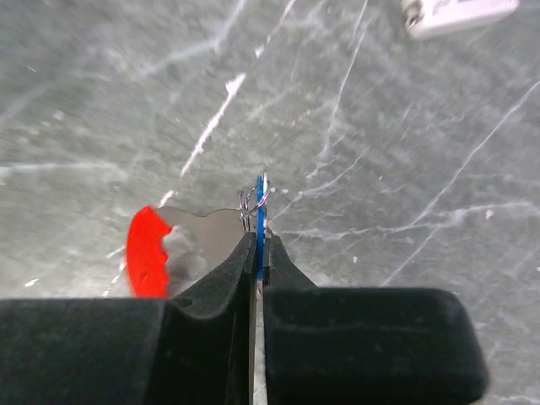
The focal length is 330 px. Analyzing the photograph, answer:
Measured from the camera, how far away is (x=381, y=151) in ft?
0.965

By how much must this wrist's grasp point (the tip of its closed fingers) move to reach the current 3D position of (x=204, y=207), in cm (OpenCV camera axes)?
(-5.4, -1.1, 11.6)

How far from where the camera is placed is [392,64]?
300 millimetres

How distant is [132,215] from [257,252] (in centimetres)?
16.9

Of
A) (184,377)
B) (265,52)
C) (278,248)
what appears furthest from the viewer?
(265,52)

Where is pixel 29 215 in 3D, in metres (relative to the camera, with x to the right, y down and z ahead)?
(-0.183, 0.011, 0.243)

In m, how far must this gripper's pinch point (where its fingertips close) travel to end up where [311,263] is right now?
0.139

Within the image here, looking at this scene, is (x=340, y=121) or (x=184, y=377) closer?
(x=184, y=377)

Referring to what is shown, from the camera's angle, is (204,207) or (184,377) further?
(204,207)

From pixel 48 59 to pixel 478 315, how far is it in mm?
424

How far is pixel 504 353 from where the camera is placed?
0.308 metres

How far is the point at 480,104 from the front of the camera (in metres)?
0.314

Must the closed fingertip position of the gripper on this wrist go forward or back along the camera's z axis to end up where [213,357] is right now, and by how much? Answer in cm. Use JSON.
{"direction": "back", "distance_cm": 9.6}

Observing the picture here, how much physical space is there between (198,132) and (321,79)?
115 mm

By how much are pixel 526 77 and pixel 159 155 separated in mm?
356

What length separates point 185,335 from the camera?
3.9 cm

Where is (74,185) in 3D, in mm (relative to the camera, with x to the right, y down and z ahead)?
(-153, -11, 249)

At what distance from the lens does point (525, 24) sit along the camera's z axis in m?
0.327

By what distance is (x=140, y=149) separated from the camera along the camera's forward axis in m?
0.259

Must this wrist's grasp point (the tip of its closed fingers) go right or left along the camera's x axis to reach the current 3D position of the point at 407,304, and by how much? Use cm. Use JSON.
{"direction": "right", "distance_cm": 1.6}

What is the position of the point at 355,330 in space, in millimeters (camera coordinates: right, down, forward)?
(8, 12, 32)

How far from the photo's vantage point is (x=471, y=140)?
0.311 m

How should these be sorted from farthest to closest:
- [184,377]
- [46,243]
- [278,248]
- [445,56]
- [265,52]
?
[445,56]
[265,52]
[46,243]
[278,248]
[184,377]

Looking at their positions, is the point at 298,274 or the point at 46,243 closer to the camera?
the point at 298,274

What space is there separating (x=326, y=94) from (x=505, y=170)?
191 mm

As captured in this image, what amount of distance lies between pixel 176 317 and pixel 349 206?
262 mm

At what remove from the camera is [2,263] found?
238 millimetres
